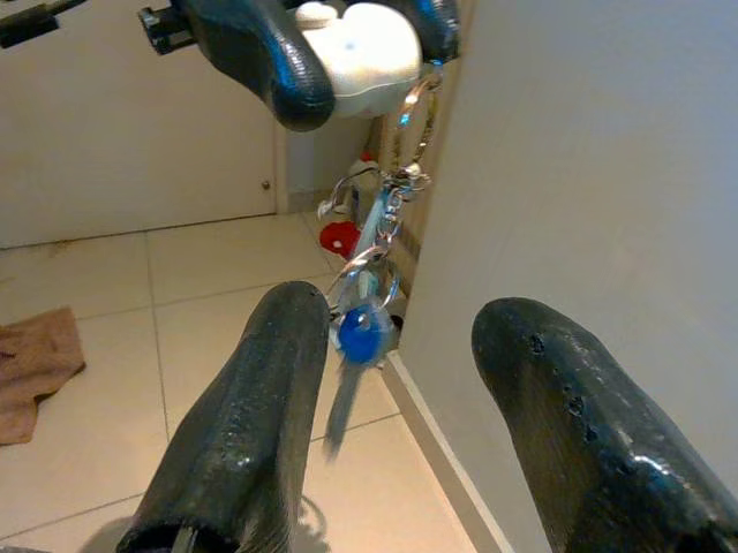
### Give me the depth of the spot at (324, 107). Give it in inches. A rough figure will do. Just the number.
4

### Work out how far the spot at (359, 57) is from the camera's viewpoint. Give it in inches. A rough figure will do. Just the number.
5

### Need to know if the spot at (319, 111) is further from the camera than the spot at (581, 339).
yes

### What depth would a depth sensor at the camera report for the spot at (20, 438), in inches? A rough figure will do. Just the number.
38

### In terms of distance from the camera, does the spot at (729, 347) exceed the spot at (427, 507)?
no

